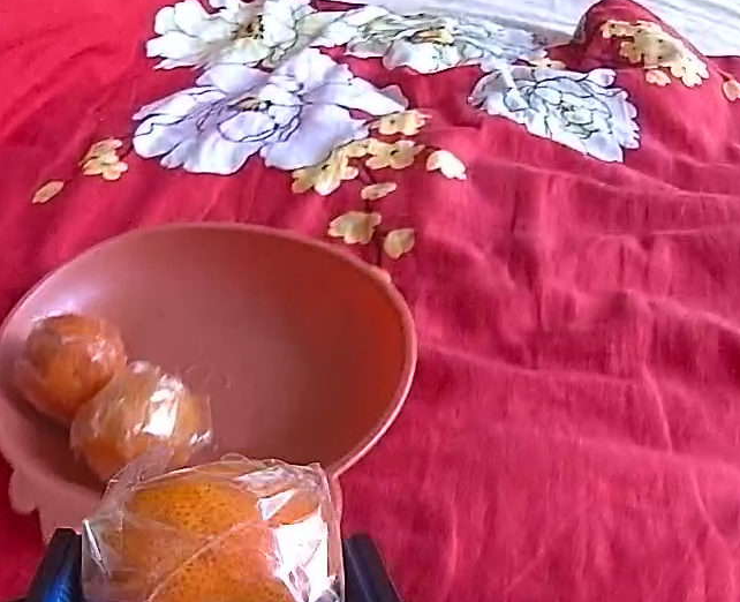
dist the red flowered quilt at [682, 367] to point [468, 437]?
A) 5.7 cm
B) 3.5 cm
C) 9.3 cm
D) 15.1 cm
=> C
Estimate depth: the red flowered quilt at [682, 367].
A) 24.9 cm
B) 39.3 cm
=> A
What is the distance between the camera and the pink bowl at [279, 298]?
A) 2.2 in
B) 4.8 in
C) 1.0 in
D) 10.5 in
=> D
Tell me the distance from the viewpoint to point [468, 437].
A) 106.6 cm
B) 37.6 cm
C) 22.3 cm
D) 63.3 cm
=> C
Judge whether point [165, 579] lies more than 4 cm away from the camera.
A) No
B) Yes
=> B
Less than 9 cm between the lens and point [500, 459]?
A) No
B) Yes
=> A
